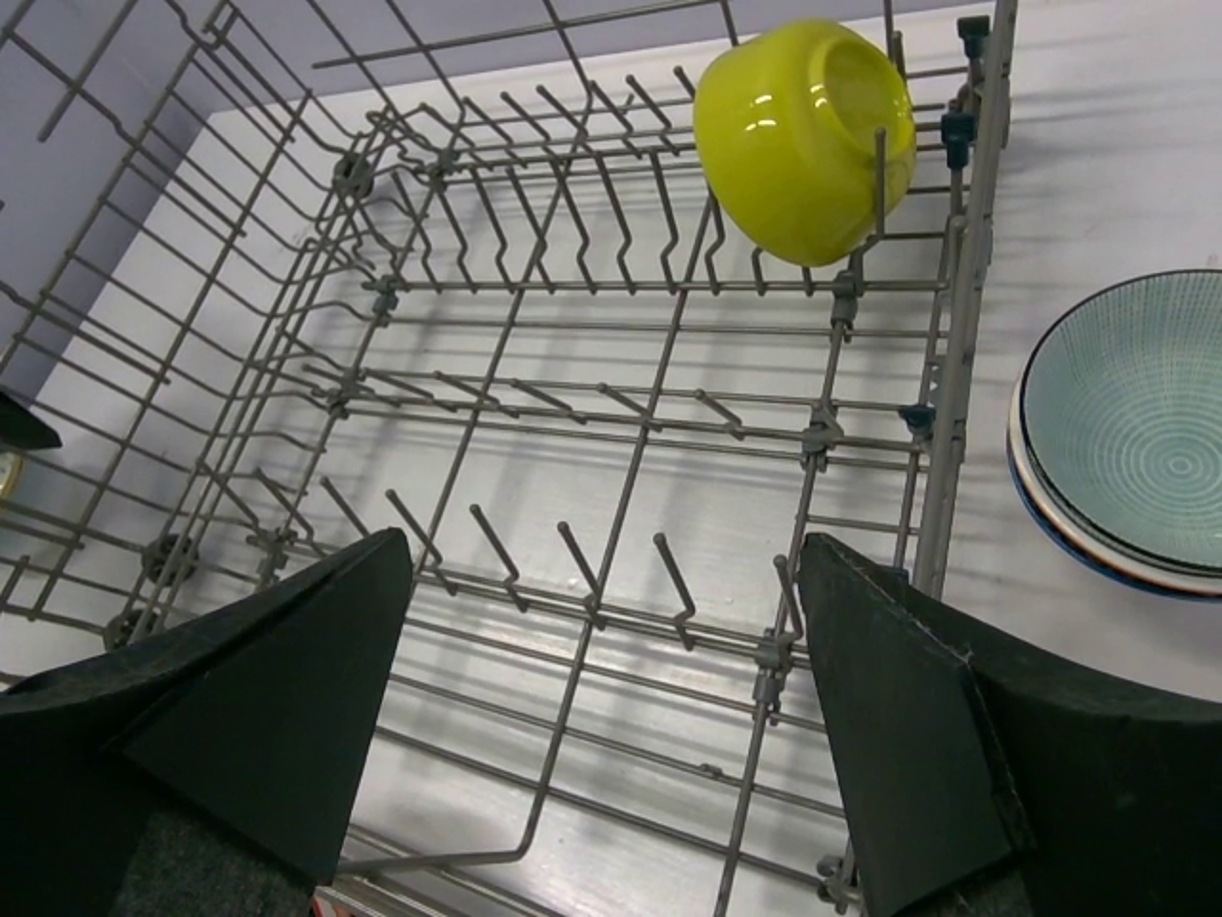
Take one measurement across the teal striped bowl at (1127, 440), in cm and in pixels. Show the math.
Real span ≈ 10.7 cm
Opposite edges: (1114, 285), (1114, 577)
Span in pixels = 577 - 285 = 292 px
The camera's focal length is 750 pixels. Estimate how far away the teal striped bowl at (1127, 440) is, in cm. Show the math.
Distance = focal length × real span / span in pixels = 750 × 10.7 / 292 = 27.5 cm
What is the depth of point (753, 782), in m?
0.307
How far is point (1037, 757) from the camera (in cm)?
6.1
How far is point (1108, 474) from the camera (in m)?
0.265
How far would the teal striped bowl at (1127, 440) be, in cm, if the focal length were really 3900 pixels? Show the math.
Distance = focal length × real span / span in pixels = 3900 × 10.7 / 292 = 142.9 cm
